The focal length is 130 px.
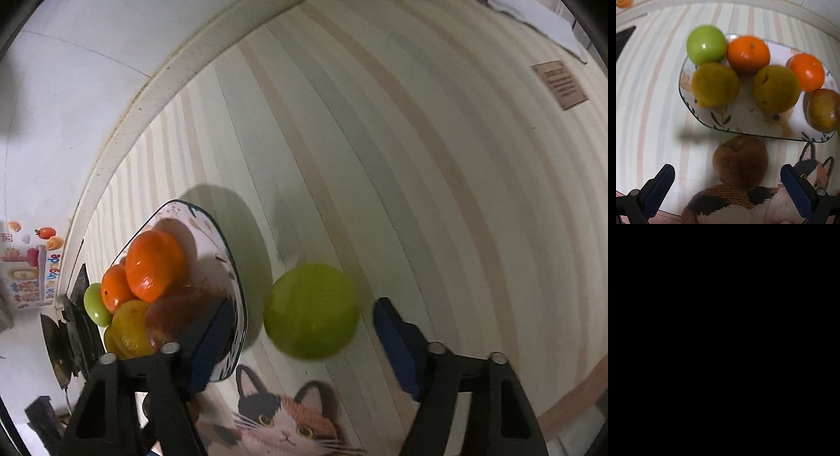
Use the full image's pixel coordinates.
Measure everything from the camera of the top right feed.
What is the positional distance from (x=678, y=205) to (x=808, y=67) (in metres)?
0.288

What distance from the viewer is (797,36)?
0.235 m

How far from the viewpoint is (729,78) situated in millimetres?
138

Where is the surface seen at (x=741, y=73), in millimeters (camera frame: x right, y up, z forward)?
(20, 56, 180)

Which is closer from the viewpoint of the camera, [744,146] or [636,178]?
[744,146]

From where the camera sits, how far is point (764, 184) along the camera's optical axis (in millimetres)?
166

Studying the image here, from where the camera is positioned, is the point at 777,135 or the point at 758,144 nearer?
the point at 758,144

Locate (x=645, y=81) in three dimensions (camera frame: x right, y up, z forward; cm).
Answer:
(-15.0, 6.1, 19.7)

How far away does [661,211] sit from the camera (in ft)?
0.482

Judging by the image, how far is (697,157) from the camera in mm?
173

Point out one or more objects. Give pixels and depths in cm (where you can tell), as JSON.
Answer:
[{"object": "red-green apple", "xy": [826, 110], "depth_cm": 13.1}, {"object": "brownish-red apple", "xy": [740, 161], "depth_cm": 11.6}, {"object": "green apple", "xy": [706, 44], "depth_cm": 14.1}, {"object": "glass plate", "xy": [742, 121]}]

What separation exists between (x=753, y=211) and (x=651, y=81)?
0.279m

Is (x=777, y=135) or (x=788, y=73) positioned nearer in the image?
(x=788, y=73)

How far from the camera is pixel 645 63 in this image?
206mm

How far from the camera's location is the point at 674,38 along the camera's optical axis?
8.63 inches

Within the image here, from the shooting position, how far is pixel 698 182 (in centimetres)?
16.4

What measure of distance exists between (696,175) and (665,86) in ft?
0.497

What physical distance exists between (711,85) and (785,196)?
7.92 inches
